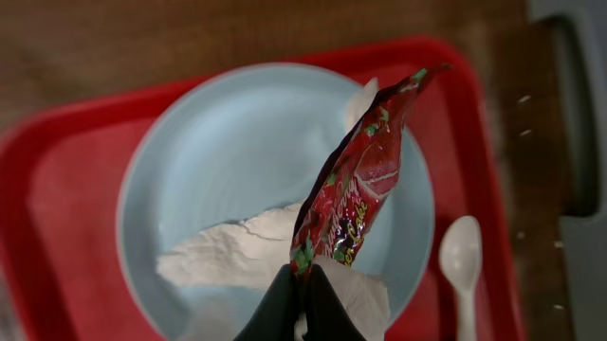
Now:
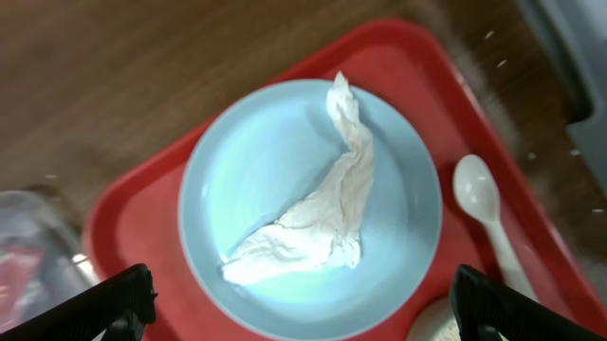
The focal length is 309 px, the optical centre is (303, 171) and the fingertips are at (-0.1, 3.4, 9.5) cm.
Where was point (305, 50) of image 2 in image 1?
[341, 39]
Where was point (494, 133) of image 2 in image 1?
[499, 202]
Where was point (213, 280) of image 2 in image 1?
[141, 270]
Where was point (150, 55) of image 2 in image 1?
out of view
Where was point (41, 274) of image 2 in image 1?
out of view
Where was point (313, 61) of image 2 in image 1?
[347, 54]
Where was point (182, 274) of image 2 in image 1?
[104, 251]
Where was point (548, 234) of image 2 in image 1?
[512, 317]
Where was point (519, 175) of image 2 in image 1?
[508, 253]
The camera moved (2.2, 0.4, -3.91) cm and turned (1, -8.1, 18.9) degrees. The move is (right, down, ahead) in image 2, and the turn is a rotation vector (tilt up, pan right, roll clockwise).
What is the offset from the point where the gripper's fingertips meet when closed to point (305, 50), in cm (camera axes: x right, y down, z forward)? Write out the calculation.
In image 1: (341, 39)
Lens distortion: small
Corrected for the turn = (341, 39) rotated by (-1, 8.1, -18.9) degrees = (340, 31)
Shift in x = 340 - 305 = 35 px
Pixels from centre = 340 - 303 = 37 px
Depth = (focal length * move right - pixels from centre * move ahead) / shift = (309 * 2.2 - 37 * (-3.91)) / 35 = (679.8 - (-144.67)) / 35 = 824.47 / 35 = 23.6 cm
Right of the camera = (x - centre x) * depth / focal length = (305 - 303) * 23.6 / 309 = 0.2 cm
Down from the camera = (y - centre y) * depth / focal length = (50 - 171) * 23.6 / 309 = -9.2 cm
Offset = (right, down, depth) - fingertips = (0.2, -9.2, 23.6) - (-0.1, 3.4, 9.5) = (0.3, -12.6, 14.1) cm
Between the fingers? no
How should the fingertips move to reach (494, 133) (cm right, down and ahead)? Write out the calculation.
In image 1: (499, 202)
Lens distortion: small
Corrected for the turn = (499, 202) rotated by (-1, 8.1, -18.9) degrees = (566, 131)
Shift in x = 566 - 494 = 72 px
Pixels from centre = 566 - 303 = 263 px
Depth = (focal length * move right - pixels from centre * move ahead) / shift = (309 * 2.2 - 263 * (-3.91)) / 72 = (679.8 - (-1028.33)) / 72 = 1708.13 / 72 = 23.7 cm
Right of the camera ~ 14.8 cm
Down from the camera ~ -3.0 cm
Offset = (right, down, depth) - fingertips = (14.8, -3.0, 23.7) - (-0.1, 3.4, 9.5) = (14.9, -6.4, 14.2) cm
Between the fingers? no
